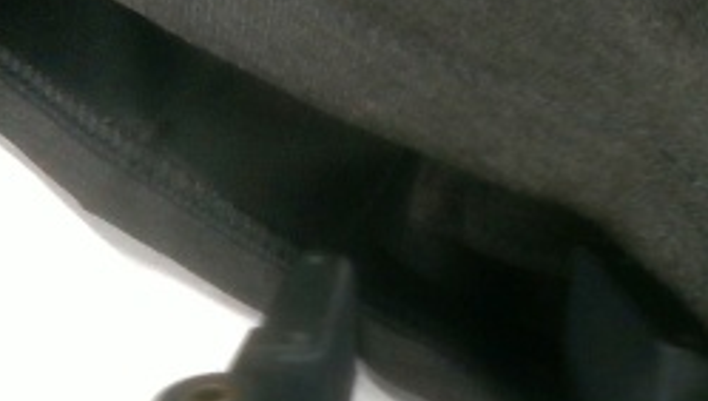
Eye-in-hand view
i need the depth for the spot at pixel [118, 180] about 11.0 cm
How far does the spot at pixel [570, 115] lie from the point of view of this shot? about 8.1 cm
Distance of the spot at pixel [700, 294] from the lens? about 7.7 cm
Check: the spot at pixel [362, 38] nearer than 10 cm to camera? yes
is the spot at pixel [7, 55] closer than 6 cm to the camera no
Give the 3D distance separating the spot at pixel [118, 180] and the spot at pixel [7, 55]. about 3.4 cm
What's the spatial distance between the spot at pixel [362, 38] and the spot at pixel [570, 115]? about 2.9 cm
Depth order question: does the spot at pixel [285, 311] come after the spot at pixel [231, 189] going away from the camera? no
